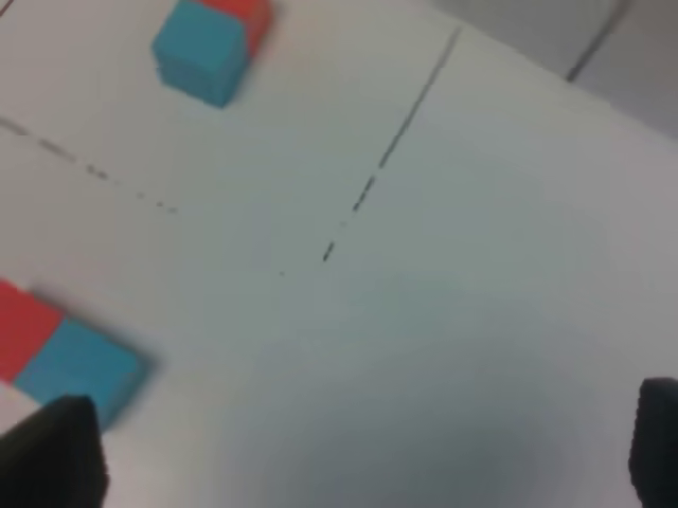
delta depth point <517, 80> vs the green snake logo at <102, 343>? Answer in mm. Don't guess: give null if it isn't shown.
null
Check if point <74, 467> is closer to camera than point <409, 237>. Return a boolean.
True
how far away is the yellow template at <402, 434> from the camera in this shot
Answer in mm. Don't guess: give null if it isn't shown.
null
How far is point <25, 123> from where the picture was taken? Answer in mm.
382 mm
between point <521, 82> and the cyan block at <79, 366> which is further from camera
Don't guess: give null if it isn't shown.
Point <521, 82>
